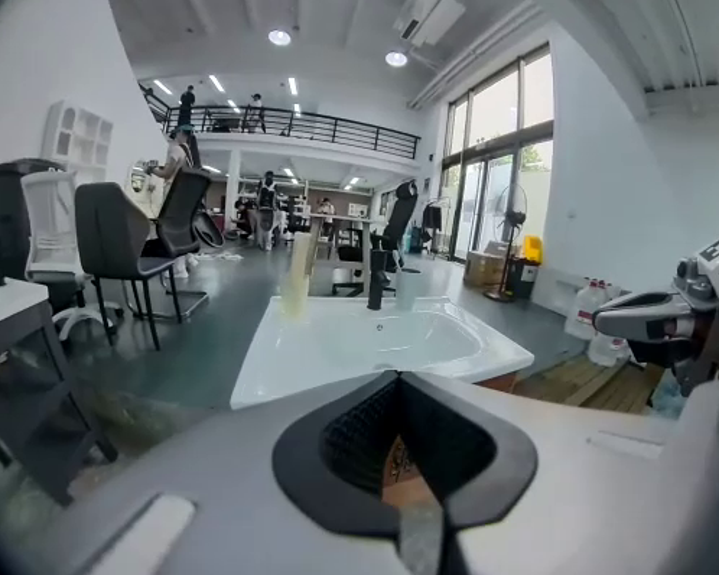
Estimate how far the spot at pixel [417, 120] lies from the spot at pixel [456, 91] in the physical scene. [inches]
66.3 in

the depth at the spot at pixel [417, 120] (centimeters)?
538.0 cm

